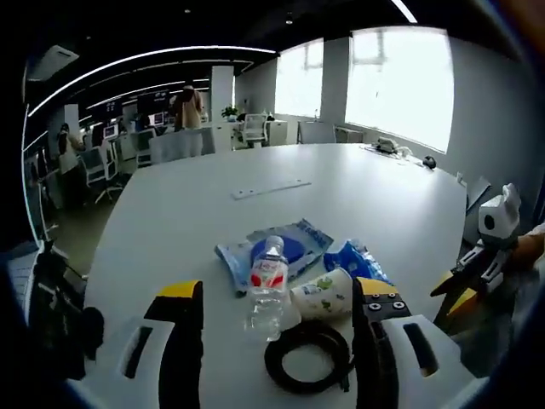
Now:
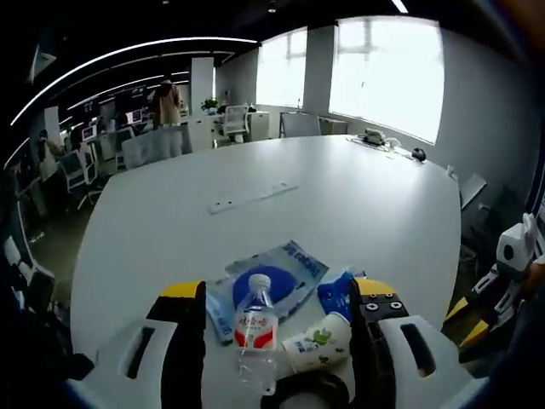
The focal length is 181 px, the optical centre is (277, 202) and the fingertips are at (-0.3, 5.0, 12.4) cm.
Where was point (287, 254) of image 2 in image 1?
[299, 229]
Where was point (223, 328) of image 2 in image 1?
[240, 281]
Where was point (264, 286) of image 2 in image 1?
[278, 244]
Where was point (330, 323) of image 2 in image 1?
[333, 274]
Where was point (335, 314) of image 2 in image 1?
[338, 269]
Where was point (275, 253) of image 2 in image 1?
[289, 228]
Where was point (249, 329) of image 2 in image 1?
[263, 272]
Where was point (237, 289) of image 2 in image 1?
[254, 251]
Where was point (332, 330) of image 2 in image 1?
[334, 279]
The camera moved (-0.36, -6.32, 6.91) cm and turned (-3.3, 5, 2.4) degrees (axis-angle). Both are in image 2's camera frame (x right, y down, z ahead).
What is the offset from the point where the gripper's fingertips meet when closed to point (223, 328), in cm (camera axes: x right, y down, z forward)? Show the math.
In image 1: (240, 281)
Lens distortion: too large to triangulate
Depth: about 20.3 cm
Right of the camera: about -7.7 cm
Down from the camera: about 17.9 cm
From the fingertips = (right, down, depth) - fingertips = (-7.7, 17.9, 20.3) - (-0.3, 5.0, 12.4) = (-7.4, 12.9, 7.9) cm
Is that point where the fingertips would close? no
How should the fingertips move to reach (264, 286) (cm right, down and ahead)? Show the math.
In image 1: (278, 244)
Lens distortion: too large to triangulate
Depth: about 23.6 cm
Right of the camera: about -1.9 cm
Down from the camera: about 11.8 cm
From the fingertips = (right, down, depth) - fingertips = (-1.9, 11.8, 23.6) - (-0.3, 5.0, 12.4) = (-1.6, 6.8, 11.2) cm
Is that point where the fingertips would close? no
